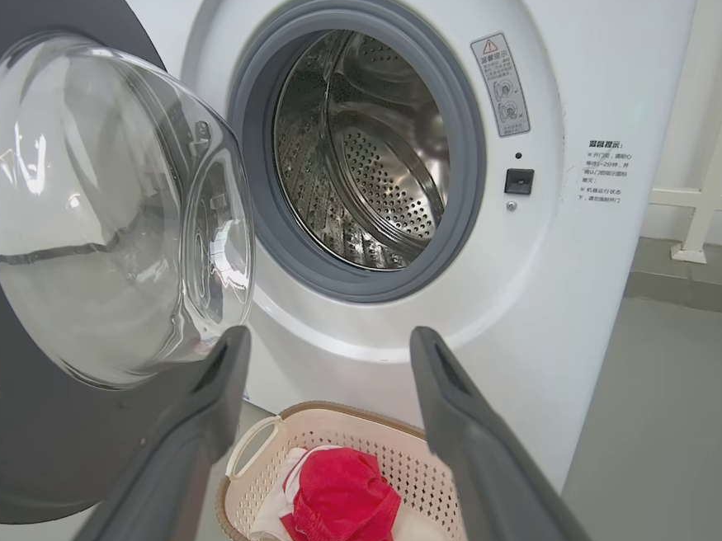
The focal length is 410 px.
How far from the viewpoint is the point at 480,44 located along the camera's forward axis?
0.348 m

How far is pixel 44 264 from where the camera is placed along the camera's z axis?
22.7 centimetres

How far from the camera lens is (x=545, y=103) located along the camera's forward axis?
1.122ft

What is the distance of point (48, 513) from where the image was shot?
0.784 feet

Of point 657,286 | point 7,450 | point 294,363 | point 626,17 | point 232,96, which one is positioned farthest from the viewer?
point 657,286

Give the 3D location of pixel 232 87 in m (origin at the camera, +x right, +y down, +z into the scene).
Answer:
(-0.161, -0.229, 0.491)

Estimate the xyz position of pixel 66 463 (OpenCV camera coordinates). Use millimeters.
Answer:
(-195, 129, 247)

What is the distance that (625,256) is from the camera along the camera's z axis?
0.348 meters

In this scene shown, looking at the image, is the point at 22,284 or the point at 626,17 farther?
the point at 626,17

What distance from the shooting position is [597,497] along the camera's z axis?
1.962 ft

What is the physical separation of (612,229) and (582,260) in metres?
0.034

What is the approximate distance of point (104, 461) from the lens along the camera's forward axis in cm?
28.2

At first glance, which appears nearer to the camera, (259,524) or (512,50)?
(512,50)

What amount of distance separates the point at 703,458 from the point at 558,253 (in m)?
0.535

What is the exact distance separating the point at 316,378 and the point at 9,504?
1.423 feet

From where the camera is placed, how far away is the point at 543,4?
30.3 cm

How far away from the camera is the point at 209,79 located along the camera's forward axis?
502 millimetres

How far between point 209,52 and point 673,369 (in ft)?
3.173

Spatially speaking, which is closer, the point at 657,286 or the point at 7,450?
the point at 7,450

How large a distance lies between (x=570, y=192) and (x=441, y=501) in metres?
0.424

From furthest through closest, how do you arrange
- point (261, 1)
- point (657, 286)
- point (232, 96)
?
point (657, 286), point (232, 96), point (261, 1)

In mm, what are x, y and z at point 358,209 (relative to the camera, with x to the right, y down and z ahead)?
(-8, -129, 853)

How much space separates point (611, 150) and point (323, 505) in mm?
447
